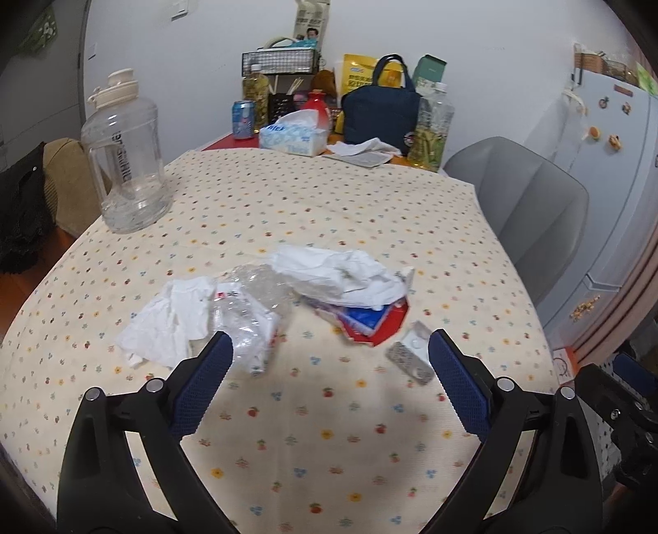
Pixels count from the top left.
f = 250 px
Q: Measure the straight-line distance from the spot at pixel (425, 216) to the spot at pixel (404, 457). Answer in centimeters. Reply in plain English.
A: A straight line from the spot at pixel (425, 216) to the spot at pixel (404, 457) would be 34.1 centimeters long.
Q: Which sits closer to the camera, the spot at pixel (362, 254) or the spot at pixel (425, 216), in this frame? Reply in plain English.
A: In the comparison between the spot at pixel (362, 254) and the spot at pixel (425, 216), the closer to the camera is the spot at pixel (362, 254).
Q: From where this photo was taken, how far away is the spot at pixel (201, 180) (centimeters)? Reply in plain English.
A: The camera sees the spot at pixel (201, 180) at a depth of 40.5 centimeters.
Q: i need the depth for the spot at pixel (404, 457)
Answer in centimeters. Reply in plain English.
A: The distance from the camera to the spot at pixel (404, 457) comes out to 12.9 centimeters.
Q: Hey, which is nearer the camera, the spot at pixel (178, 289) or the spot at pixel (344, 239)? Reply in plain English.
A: Comparing the spot at pixel (178, 289) and the spot at pixel (344, 239), the smaller distance from the camera belongs to the spot at pixel (178, 289).
